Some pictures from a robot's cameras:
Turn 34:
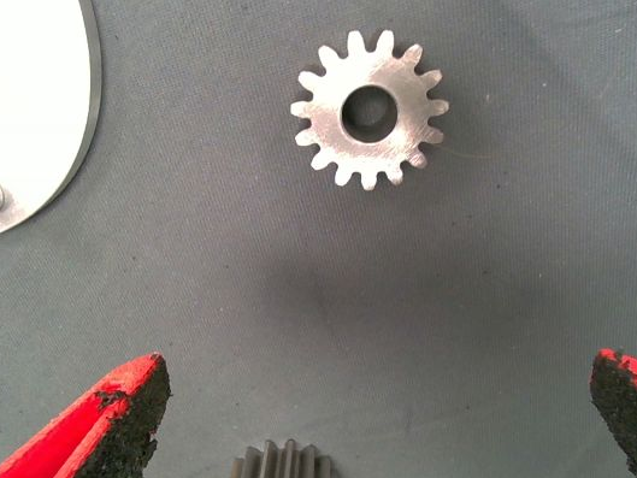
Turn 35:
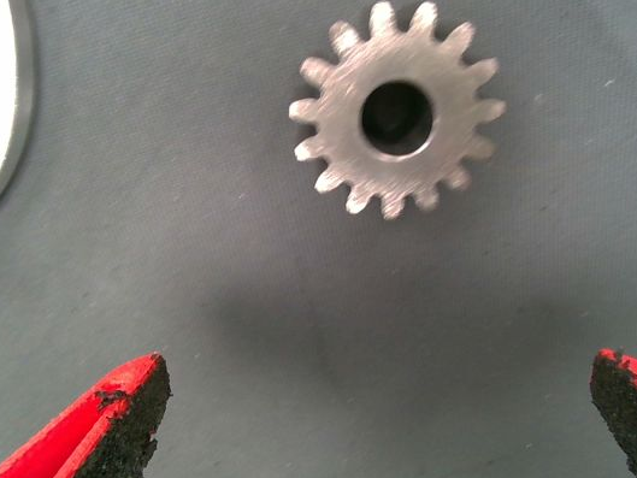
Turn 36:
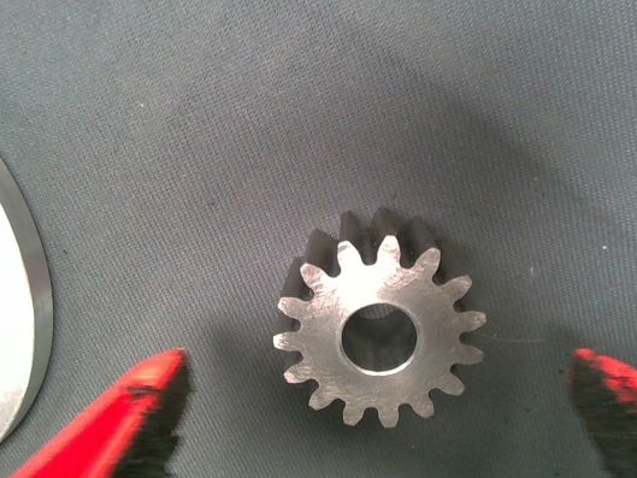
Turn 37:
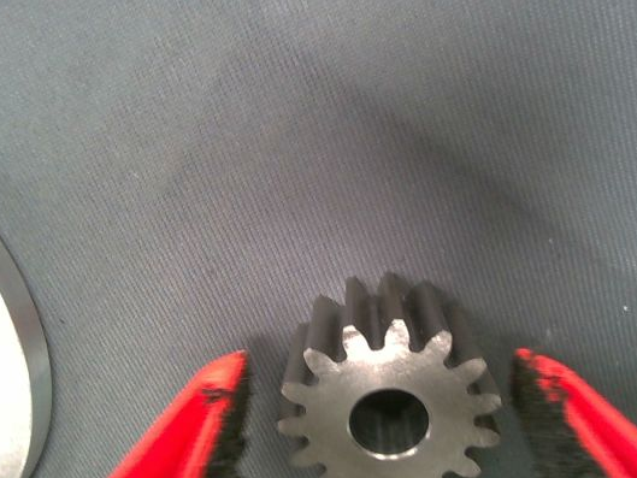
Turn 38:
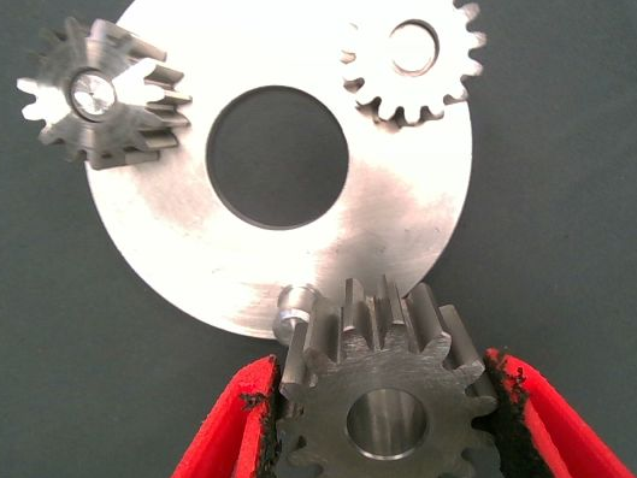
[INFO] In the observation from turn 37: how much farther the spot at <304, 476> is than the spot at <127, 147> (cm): 2.2
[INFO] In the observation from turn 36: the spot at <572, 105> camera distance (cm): 9.5
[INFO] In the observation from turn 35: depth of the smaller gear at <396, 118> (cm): 10.5
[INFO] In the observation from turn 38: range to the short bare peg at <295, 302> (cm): 16.5
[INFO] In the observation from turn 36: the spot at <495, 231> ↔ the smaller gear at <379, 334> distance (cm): 3.6
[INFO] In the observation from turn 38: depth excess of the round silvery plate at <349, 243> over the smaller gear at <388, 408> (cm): 8.1
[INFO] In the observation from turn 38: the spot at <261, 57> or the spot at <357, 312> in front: spot at <357, 312>
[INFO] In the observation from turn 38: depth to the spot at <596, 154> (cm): 16.3
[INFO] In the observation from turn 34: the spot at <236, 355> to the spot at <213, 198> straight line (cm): 6.7
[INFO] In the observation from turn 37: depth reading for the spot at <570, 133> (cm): 8.8
